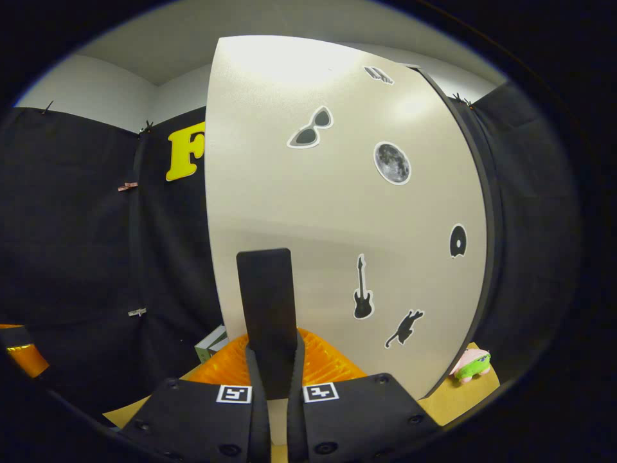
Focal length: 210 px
**Tell me how far into the scene the spot at pixel x=250, y=92 sits, measured from the camera. (Unit: m) Digits only.**
0.120

**nearer the camera? the spot at pixel x=270, y=301 or the spot at pixel x=436, y=228**
spot at pixel x=270, y=301

**What is the distance between the spot at pixel x=250, y=92 and the spot at pixel x=436, y=228, measured point to point? (Unit: m) Digits only.**
0.184

**Say the depth of the spot at pixel x=317, y=104. (Unit: m) Digits only.**
0.124

**How far is the spot at pixel x=430, y=155 from where the picture was taken? (Unit: m) Digits only.**
0.134

